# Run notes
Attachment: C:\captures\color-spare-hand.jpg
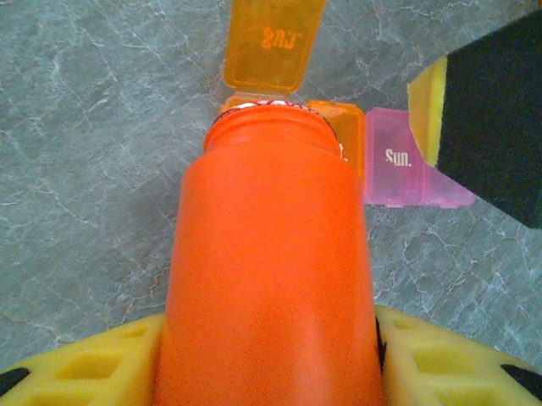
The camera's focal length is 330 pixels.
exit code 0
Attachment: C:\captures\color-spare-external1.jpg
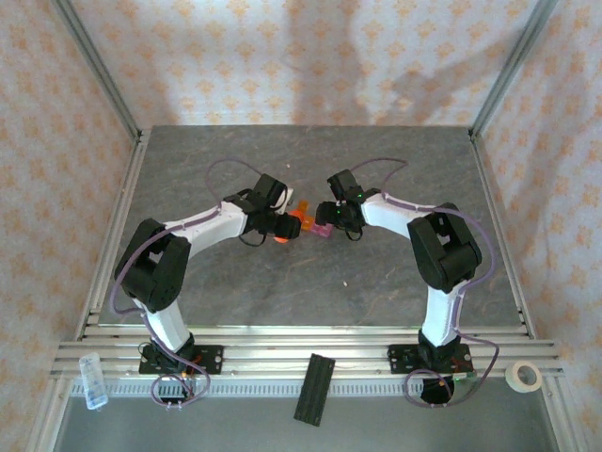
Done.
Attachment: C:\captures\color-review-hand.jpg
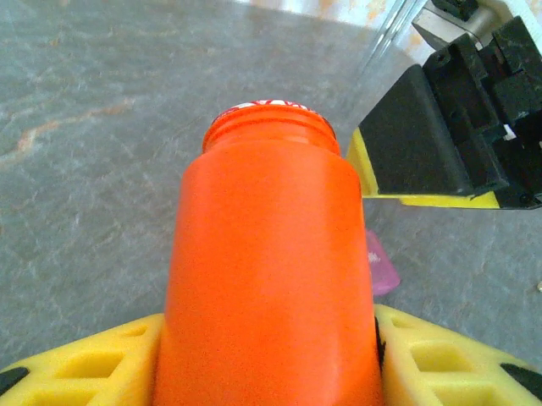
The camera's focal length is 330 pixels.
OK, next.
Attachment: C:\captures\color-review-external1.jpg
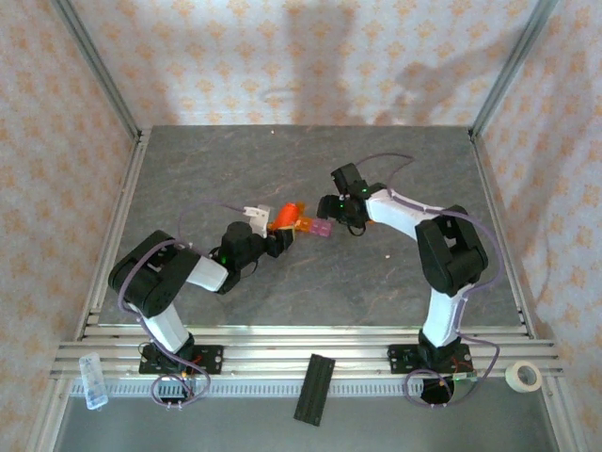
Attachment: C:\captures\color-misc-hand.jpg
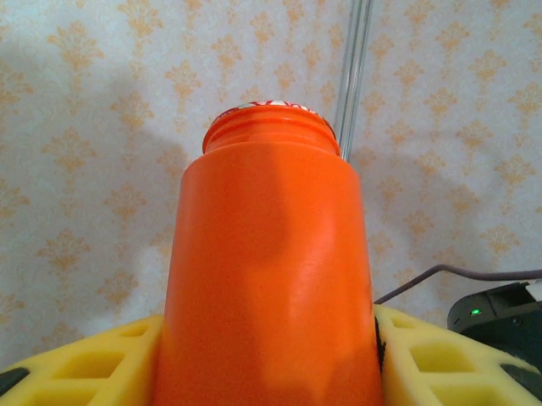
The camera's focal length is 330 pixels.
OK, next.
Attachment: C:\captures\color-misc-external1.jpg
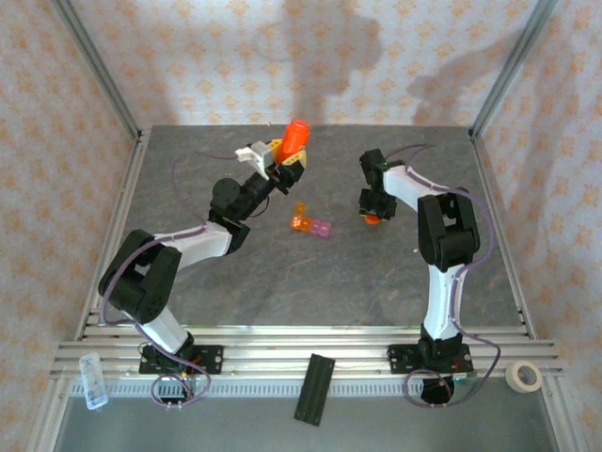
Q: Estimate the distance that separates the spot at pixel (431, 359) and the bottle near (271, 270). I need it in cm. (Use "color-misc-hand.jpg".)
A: Looks like 3.8 cm.
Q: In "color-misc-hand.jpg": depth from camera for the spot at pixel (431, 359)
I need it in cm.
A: It's about 6.8 cm away.
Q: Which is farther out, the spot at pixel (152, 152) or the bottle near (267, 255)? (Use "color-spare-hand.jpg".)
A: the spot at pixel (152, 152)
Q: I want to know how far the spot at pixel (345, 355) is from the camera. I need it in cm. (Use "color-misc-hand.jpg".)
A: Close to 6.3 cm.
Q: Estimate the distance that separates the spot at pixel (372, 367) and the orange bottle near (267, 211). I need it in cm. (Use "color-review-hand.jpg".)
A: Somewhere around 3.8 cm.
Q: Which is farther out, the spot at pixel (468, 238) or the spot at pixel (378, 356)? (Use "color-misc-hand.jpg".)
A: Farther: the spot at pixel (468, 238)
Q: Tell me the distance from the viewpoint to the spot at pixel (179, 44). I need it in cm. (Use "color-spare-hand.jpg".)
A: Approximately 13.5 cm.
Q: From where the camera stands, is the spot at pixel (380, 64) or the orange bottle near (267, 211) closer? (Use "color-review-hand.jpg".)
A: That would be the orange bottle near (267, 211).
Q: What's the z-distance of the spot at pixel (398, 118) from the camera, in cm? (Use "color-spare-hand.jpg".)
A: Its depth is about 13.9 cm.
